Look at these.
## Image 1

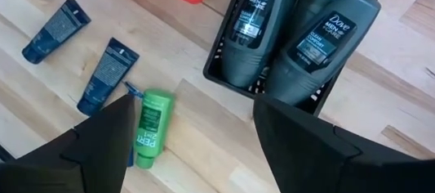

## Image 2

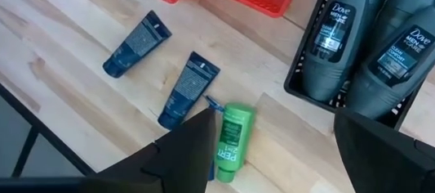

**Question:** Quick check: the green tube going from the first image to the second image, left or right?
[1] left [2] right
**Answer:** [2] right

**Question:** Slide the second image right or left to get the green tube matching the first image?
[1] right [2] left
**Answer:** [2] left

